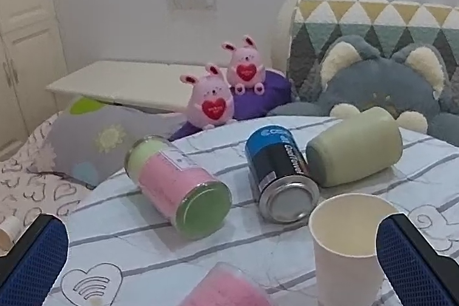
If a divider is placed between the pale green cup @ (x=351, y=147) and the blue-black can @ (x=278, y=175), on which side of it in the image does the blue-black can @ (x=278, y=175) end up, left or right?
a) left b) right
a
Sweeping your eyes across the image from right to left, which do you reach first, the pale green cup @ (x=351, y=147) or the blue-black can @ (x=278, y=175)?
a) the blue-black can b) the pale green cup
b
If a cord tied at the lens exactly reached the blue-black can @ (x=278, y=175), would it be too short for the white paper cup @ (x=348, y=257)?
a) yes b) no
b
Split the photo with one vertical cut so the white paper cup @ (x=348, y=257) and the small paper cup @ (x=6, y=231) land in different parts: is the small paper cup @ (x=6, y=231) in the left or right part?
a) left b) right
a
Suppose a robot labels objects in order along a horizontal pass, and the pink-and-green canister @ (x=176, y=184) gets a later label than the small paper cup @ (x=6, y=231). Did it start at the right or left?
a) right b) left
b
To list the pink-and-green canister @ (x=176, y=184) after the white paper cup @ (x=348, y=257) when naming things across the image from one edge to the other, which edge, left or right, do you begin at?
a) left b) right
b
